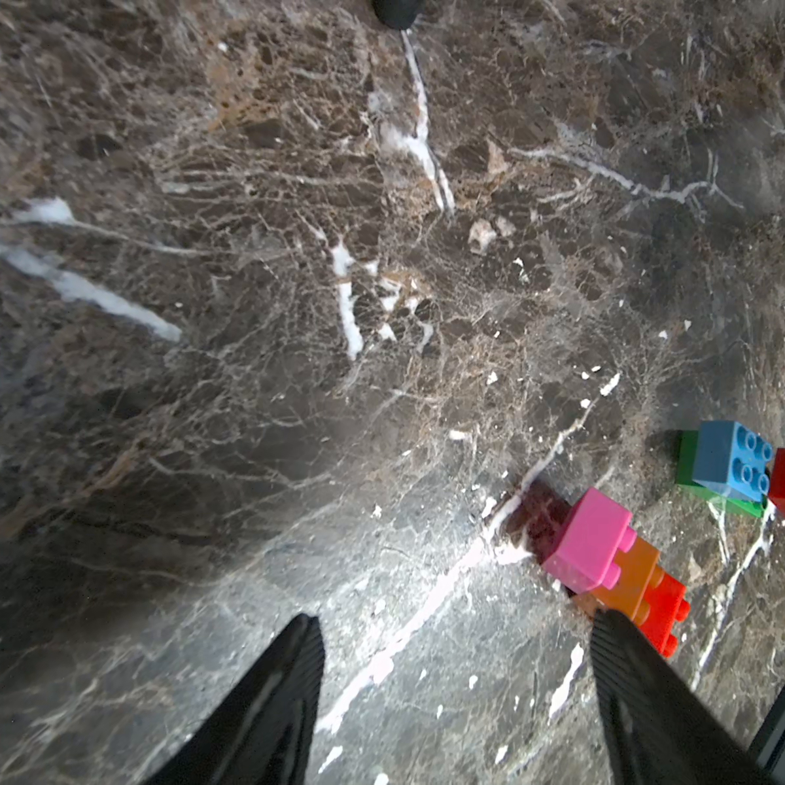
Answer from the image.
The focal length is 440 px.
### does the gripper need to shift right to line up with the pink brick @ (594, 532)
yes

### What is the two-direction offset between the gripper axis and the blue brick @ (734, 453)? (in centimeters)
right 14.5 / down 4.5

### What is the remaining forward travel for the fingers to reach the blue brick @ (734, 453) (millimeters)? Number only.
123

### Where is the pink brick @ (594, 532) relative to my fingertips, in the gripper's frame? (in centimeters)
right 5.8 / down 4.3 / forward 7.0

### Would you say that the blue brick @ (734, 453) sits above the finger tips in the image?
yes

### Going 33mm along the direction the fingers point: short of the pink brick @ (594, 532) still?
yes

